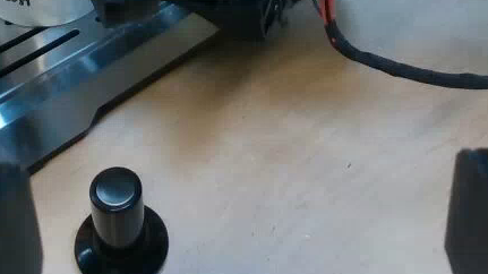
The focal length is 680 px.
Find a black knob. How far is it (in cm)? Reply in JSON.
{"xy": [120, 243], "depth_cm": 34.5}
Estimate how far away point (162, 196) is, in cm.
39.5
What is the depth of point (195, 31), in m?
0.434
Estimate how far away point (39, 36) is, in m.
0.395
